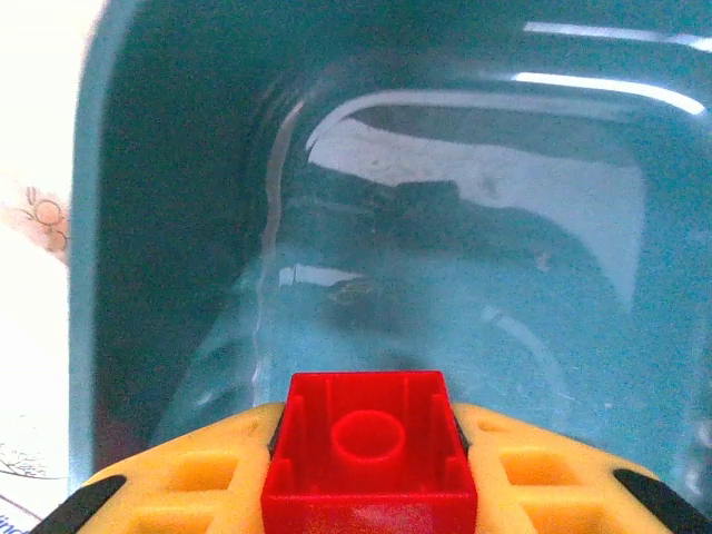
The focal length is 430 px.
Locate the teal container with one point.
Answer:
(168, 223)

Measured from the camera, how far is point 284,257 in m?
0.135

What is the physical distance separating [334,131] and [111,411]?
91 millimetres

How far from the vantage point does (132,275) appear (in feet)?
0.286

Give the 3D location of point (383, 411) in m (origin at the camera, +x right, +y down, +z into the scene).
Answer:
(0.005, 0.029, 0.087)

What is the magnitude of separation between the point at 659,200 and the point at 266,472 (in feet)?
0.399

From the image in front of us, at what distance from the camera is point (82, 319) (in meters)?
0.077

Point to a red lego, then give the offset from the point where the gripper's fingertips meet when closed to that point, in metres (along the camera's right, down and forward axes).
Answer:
(369, 446), offset (0.000, -0.001, -0.014)

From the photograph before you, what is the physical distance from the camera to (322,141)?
128 mm

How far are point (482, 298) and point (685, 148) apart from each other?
0.067 m

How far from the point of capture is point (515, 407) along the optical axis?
0.133 m

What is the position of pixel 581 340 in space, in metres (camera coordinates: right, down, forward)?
(0.066, 0.022, 0.128)

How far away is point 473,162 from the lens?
0.410 feet

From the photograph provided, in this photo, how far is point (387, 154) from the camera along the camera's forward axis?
128mm

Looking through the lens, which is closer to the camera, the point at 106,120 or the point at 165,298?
the point at 106,120

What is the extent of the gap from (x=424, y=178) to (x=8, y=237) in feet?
0.459

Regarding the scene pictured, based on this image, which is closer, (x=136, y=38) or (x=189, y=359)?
(x=136, y=38)

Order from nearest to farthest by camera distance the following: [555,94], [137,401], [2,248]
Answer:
[137,401]
[555,94]
[2,248]

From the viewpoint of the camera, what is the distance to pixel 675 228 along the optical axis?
0.119 meters
